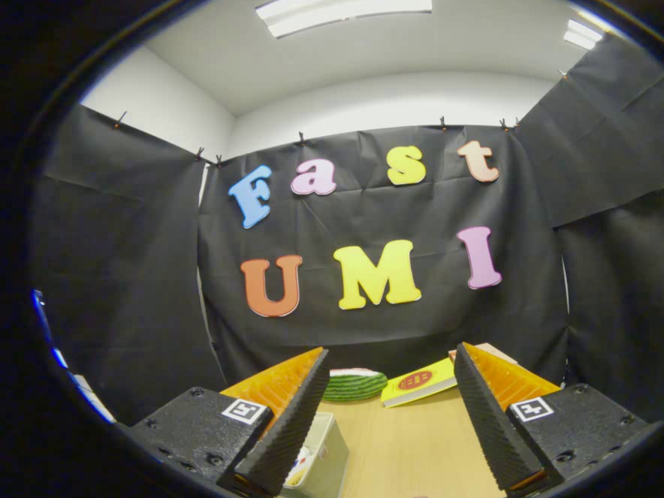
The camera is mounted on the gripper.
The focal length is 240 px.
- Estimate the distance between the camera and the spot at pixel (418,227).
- The spot at pixel (418,227) sits about 0.969 metres away.
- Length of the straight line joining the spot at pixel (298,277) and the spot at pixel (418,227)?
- Around 0.568 metres.
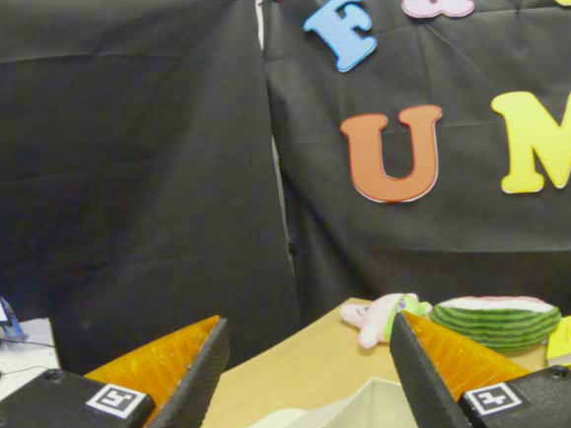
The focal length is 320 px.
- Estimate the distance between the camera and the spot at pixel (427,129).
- The spot at pixel (427,129) sits about 0.771 metres away.
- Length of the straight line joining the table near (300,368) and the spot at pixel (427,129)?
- Around 0.763 metres.
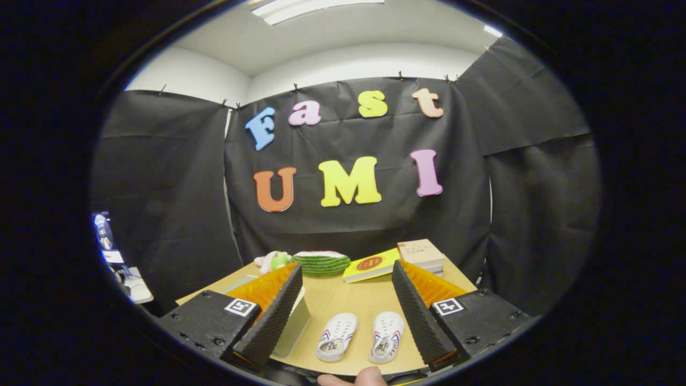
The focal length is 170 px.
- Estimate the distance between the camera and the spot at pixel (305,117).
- The spot at pixel (305,117) sits about 0.988 metres away.
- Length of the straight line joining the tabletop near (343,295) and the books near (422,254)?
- Around 0.374 metres.
